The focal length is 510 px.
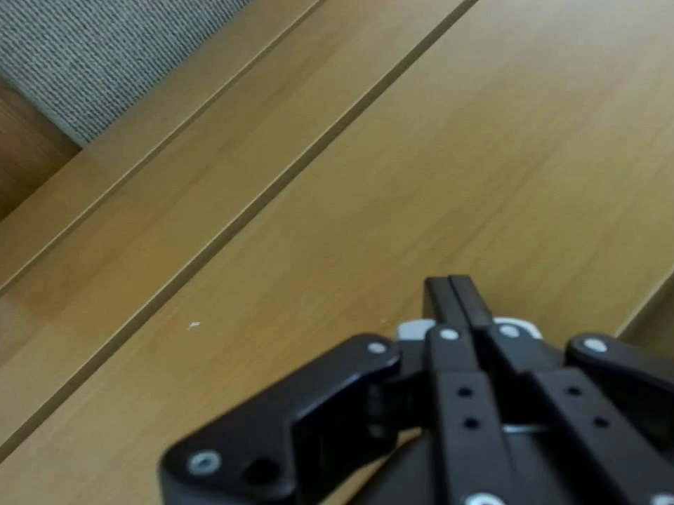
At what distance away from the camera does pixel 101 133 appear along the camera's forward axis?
28.25 inches

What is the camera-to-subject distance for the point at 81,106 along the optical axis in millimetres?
722

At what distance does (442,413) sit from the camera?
0.294 ft

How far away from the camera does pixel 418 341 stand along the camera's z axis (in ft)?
0.433

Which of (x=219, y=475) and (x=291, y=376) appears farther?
(x=291, y=376)

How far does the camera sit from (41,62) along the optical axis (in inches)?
26.73

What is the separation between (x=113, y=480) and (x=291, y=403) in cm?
20.5

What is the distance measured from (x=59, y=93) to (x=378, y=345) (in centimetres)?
73.7

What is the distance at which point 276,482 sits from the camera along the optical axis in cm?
8.7

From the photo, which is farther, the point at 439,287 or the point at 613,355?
the point at 439,287

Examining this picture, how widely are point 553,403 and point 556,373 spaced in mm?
11

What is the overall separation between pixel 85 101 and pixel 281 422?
753 mm

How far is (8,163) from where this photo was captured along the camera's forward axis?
708 mm

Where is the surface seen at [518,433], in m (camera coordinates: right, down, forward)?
(0.033, 0.033, 0.093)

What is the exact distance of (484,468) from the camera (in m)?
0.074

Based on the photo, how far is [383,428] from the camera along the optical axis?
12.3cm

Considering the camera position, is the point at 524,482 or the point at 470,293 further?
the point at 470,293

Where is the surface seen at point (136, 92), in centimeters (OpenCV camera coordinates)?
(-28.8, -23.1, 75.0)

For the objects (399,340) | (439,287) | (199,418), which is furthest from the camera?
(199,418)

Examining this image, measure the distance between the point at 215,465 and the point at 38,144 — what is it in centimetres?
76.4

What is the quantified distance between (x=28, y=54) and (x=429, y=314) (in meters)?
0.721

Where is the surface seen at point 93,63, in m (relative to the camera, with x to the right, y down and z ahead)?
(-0.330, -0.257, 0.708)

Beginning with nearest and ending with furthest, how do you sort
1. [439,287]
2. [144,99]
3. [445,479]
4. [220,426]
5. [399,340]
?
[445,479], [220,426], [399,340], [439,287], [144,99]
